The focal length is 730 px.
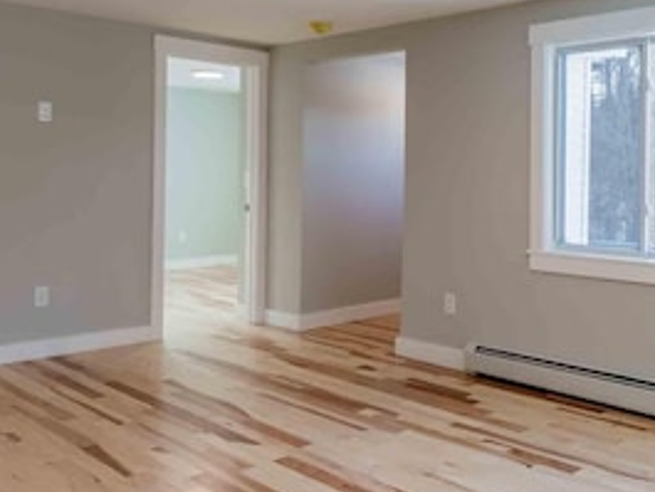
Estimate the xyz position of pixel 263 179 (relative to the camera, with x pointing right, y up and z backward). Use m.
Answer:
(-0.48, 0.55, -5.94)

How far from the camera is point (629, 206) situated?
3.78m

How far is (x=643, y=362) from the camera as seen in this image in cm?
363

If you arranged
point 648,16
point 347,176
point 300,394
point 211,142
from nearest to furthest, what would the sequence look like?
point 648,16, point 300,394, point 347,176, point 211,142

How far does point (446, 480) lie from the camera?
2942 mm

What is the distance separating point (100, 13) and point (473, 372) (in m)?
3.34

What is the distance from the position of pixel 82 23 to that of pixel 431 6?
7.78 ft

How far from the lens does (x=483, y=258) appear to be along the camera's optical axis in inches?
173

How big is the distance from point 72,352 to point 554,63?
142 inches

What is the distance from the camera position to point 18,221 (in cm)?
491

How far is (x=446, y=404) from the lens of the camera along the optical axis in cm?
389

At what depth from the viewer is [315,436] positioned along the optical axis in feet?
11.4

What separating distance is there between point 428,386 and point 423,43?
215 centimetres

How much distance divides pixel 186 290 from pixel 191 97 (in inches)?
109

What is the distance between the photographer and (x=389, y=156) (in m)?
6.23

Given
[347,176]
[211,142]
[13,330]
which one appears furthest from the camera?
[211,142]

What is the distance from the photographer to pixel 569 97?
13.1ft

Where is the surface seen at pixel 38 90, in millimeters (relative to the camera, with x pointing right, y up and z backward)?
(-1816, 1016, -4909)

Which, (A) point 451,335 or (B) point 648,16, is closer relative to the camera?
(B) point 648,16

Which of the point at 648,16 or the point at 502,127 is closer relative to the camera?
the point at 648,16

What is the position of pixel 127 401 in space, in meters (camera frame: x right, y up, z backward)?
(-1.01, -0.79, -4.07)

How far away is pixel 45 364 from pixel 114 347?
51cm
